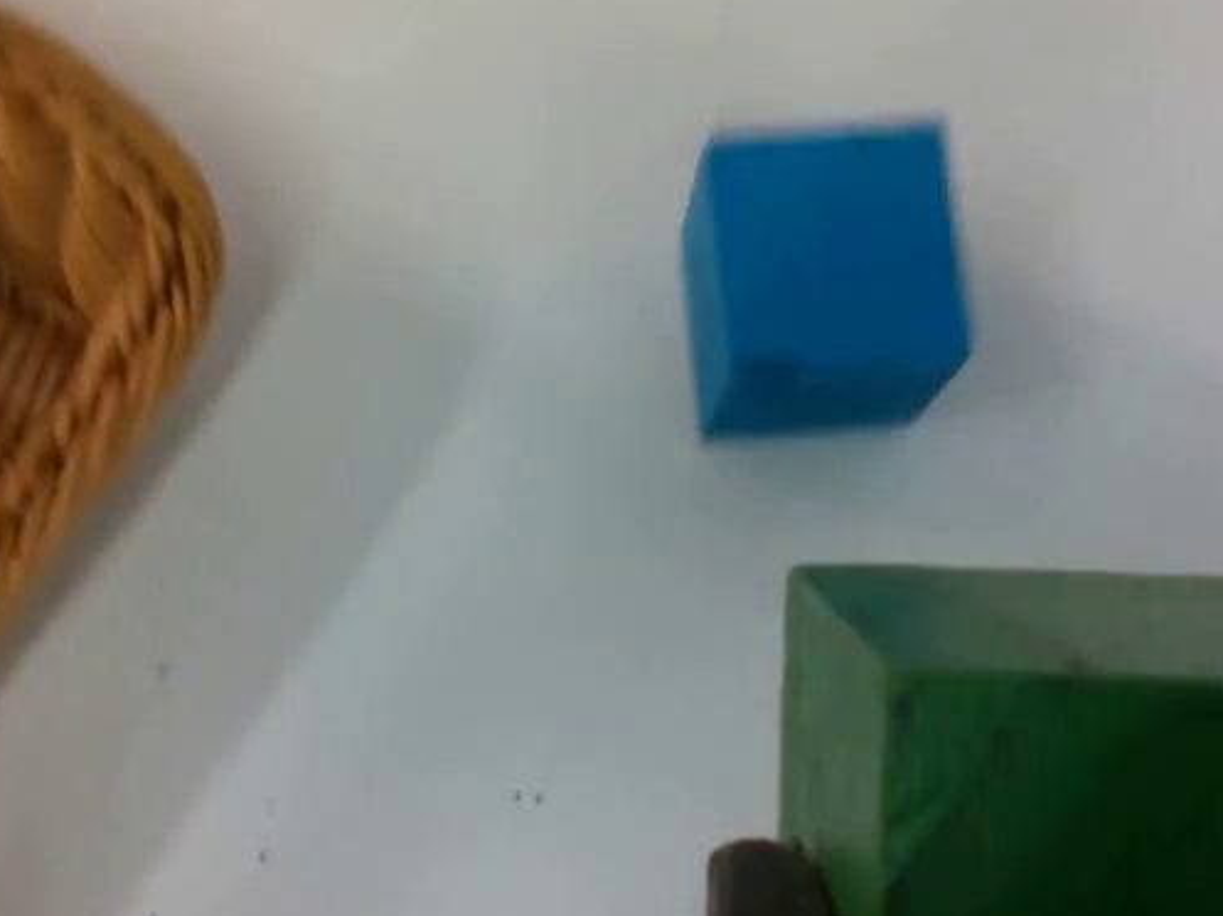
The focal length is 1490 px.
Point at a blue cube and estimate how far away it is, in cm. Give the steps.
Pixel: (828, 277)
Edge pixels: (811, 129), (838, 426)
Size in pixels = sqrt((838 - 811)^2 + (426 - 129)^2) = 298 px
True size ≈ 6.5 cm
Distance = focal length * true size / size in pixels = 1490 * 6.5 / 298 = 32.5 cm
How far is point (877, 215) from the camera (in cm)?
30.4
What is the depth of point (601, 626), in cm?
33.4
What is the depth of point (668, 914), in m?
0.322
